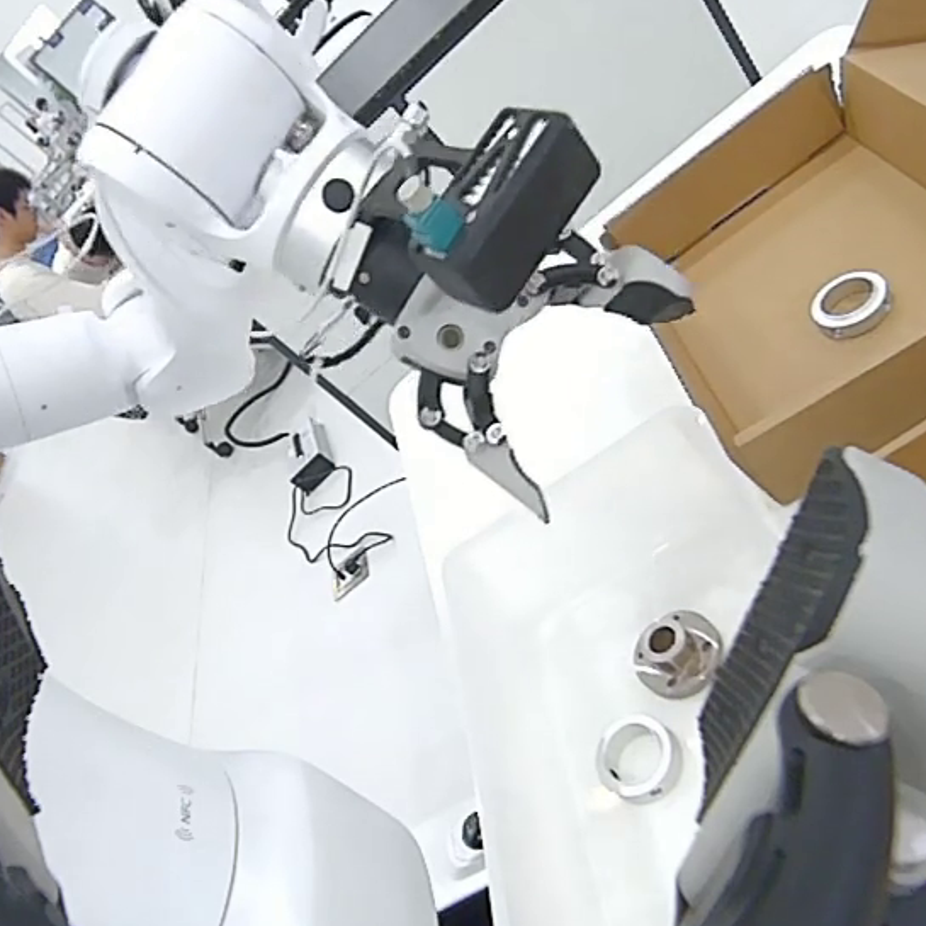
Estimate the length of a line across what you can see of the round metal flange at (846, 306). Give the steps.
Physical span ~ 5.2 cm
Endpoints: (815, 322), (888, 286)
Span in pixels = sqrt((888 - 815)**2 + (322 - 286)**2) = 81 px
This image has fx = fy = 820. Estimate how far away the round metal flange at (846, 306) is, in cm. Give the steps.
Distance from the camera = focal length * physical span / span in pixels = 820 * 5.2 / 81 = 52.6 cm
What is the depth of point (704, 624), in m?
0.50
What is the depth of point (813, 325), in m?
0.58
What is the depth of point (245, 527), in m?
3.02
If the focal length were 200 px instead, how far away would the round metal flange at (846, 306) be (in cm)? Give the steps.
Distance from the camera = focal length * physical span / span in pixels = 200 * 5.2 / 81 = 12.8 cm
